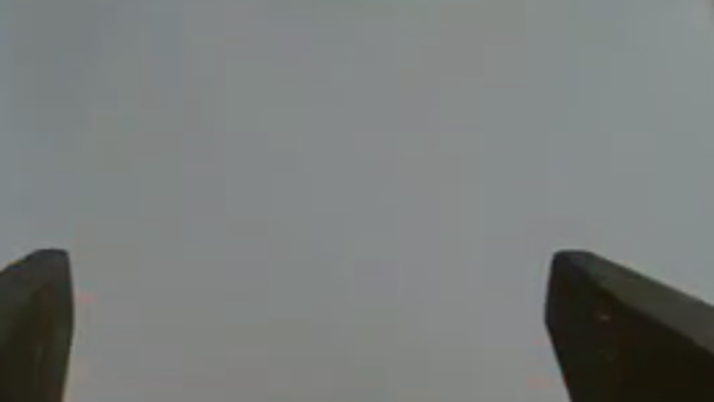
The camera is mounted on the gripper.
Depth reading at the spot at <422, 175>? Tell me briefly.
Estimated at 0.316 m.
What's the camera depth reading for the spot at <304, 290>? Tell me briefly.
Somewhere near 0.287 m.
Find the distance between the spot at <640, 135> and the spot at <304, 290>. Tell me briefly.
About 0.144 m.
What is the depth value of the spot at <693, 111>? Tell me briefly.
0.351 m.
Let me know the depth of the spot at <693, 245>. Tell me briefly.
0.322 m from the camera.
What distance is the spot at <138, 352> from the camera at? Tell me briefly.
Somewhere near 0.267 m.
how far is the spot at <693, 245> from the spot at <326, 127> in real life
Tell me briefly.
Roughly 0.134 m.
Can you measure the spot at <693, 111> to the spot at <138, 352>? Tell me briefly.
Roughly 0.228 m in a straight line.
